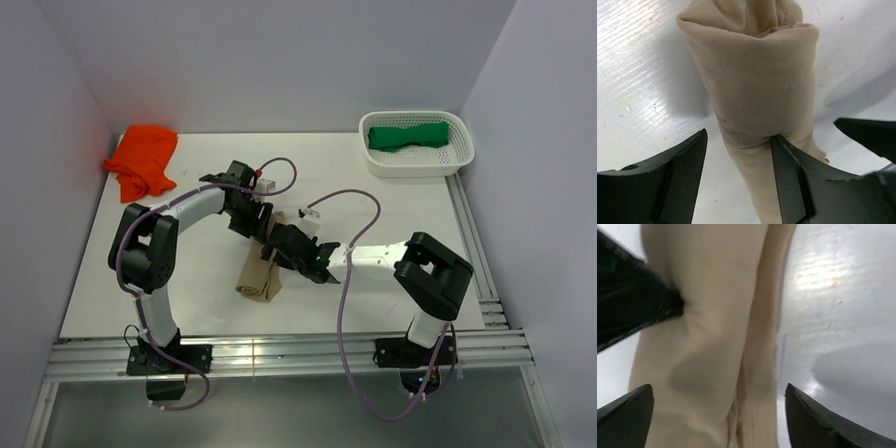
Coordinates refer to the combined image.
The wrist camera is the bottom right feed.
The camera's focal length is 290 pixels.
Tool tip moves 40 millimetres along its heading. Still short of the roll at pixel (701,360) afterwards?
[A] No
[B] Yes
A
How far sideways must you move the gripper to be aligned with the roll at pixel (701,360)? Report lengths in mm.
10 millimetres to the left.
